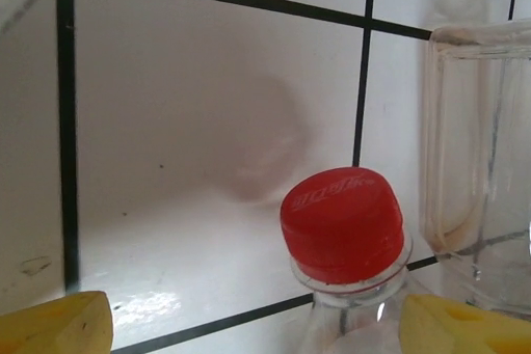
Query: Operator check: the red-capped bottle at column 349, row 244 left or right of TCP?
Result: Right
